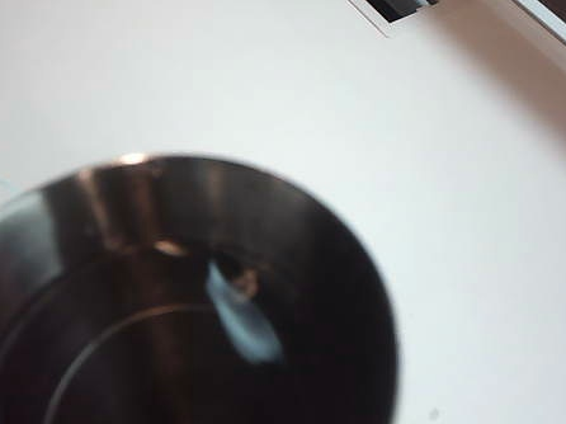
Query: For this image, is the camera closer to the surface at (378, 189) or not, when compared with the surface at (402, 66)?
Result: yes
Query: Along the viewing direction, how far away is the surface at (418, 71)? (in cm)
Result: Approximately 48.3 cm.
Query: Depth reading at the surface at (446, 367)? (in cm)
Result: I'd estimate 35.6 cm.
